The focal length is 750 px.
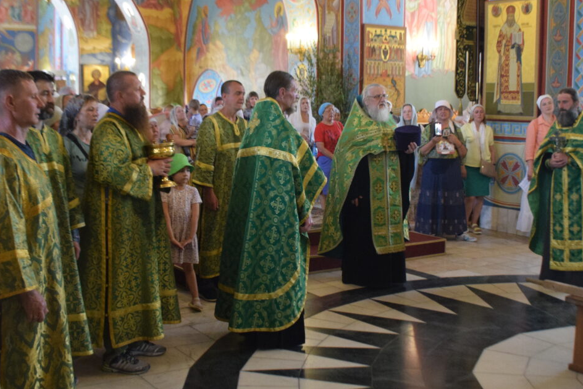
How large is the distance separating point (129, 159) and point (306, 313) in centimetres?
225

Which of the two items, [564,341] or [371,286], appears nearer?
[564,341]

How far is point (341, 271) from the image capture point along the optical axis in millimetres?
7445

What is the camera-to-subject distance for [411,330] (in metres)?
5.57

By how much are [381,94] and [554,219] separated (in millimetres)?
1907

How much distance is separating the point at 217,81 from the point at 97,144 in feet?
44.2

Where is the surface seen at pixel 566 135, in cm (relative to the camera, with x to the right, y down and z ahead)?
(241, -52, 656)

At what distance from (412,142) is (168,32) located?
1337cm

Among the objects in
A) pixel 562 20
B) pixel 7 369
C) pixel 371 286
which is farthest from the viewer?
pixel 562 20

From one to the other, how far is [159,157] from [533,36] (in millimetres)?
6687

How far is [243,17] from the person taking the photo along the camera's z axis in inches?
649

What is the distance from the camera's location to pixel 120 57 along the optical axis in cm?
1996

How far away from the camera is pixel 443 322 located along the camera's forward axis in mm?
5749

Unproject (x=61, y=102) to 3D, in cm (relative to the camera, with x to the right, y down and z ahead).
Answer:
(-309, -123, 1017)

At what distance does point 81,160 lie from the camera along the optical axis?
5.02m

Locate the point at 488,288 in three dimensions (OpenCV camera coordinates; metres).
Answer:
(1.80, 0.86, 6.85)

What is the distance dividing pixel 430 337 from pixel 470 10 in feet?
39.8

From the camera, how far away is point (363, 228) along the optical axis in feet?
22.8

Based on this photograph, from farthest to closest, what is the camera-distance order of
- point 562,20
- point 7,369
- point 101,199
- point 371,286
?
point 562,20, point 371,286, point 101,199, point 7,369

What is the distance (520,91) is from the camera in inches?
392

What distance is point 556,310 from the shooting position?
6.12 m

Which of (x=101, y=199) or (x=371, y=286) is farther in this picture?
(x=371, y=286)

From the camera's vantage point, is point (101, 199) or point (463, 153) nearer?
point (101, 199)
